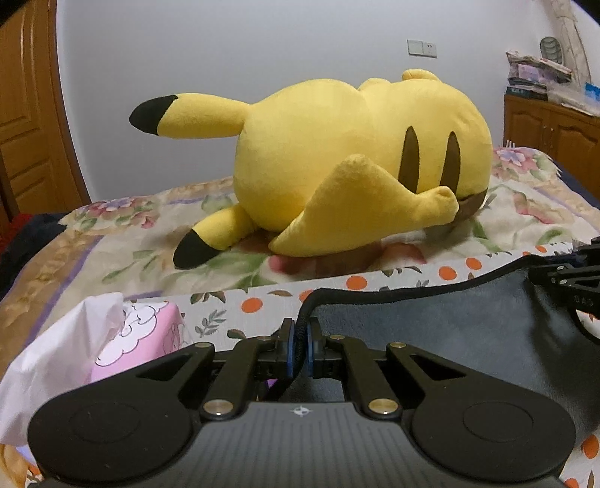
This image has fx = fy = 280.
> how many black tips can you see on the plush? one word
Two
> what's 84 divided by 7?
84 divided by 7 is 12.
> in the picture how much farther away the large yellow Pikachu plush at 360,161 is than the pink tissue pack at 131,334
Answer in a sentence.
It's 2.7 inches farther away.
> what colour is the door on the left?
Orange-brown
> Next, the distance between the orange-dotted cloth at 259,304 and the grey towel at 431,327. Tell me briefly.
Around 6.3 inches.
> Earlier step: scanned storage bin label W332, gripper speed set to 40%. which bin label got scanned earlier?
The scanned bin label was W332.
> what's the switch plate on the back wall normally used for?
It's normally used to turn lights on and off.
> Is the orange-dotted cloth at 259,304 further away from the camera than the grey towel at 431,327?
Yes
